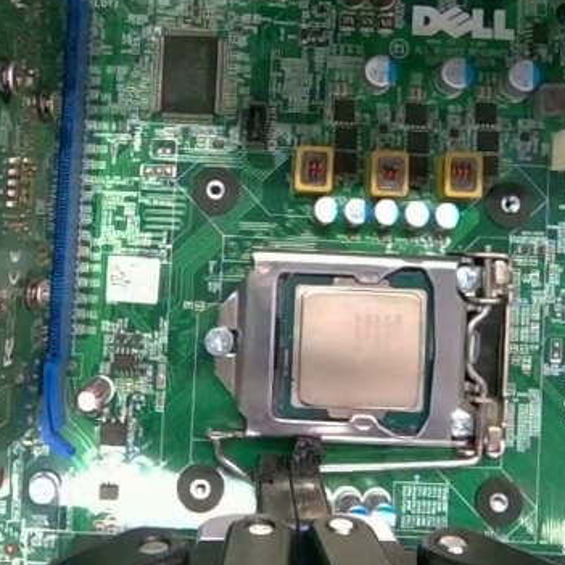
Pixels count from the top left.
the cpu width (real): 1.2in
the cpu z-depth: 6.1in
